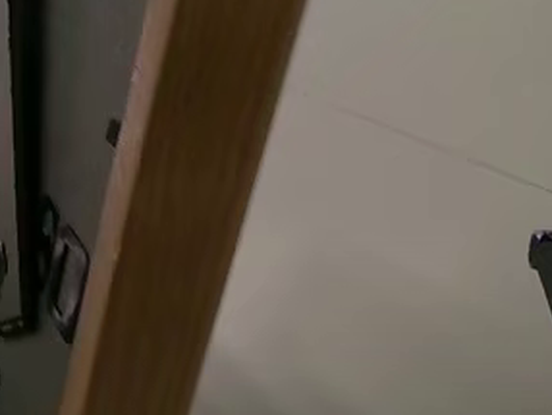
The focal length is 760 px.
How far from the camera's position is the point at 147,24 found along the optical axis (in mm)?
95

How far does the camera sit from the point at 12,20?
14.8 cm

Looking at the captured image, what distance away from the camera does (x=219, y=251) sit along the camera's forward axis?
0.352 feet

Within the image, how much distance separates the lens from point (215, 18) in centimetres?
9.1

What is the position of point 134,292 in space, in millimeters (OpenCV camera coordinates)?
(-20, 12, 104)

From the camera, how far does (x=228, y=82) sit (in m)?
0.10

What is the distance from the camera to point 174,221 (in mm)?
102

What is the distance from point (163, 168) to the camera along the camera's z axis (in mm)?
98

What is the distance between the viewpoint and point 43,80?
142 mm

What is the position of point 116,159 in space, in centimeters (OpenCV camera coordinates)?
(-2.2, -0.6, 10.1)

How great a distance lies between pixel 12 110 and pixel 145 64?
0.06 m

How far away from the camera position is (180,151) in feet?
0.32

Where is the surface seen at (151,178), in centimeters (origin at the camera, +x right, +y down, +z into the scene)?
(-1.6, -0.4, 9.8)
